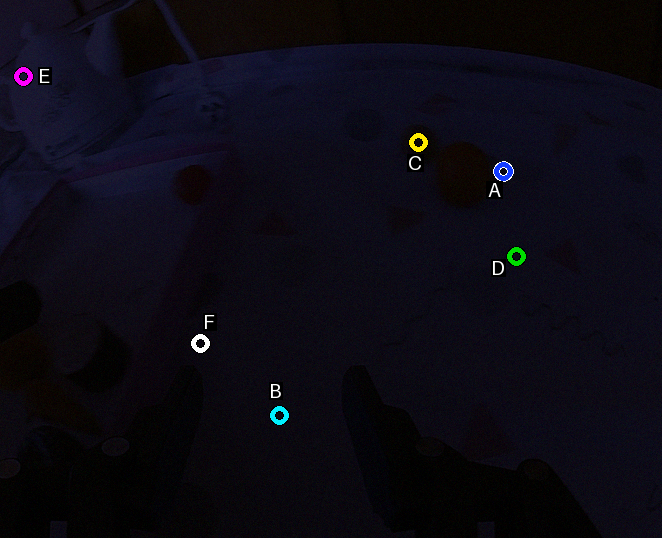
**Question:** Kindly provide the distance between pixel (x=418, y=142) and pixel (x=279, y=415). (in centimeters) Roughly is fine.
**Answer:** 20

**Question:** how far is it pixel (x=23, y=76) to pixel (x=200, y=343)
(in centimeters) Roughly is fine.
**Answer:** 40

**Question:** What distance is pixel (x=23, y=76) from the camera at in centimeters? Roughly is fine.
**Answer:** 28

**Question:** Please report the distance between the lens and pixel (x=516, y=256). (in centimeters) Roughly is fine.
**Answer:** 20

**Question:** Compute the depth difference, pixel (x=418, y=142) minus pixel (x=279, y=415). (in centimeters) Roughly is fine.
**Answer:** 10

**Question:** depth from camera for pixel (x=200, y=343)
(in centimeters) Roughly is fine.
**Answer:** 18

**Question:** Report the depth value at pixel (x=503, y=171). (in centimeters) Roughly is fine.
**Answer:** 24

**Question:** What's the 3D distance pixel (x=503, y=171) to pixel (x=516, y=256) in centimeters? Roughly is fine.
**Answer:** 8

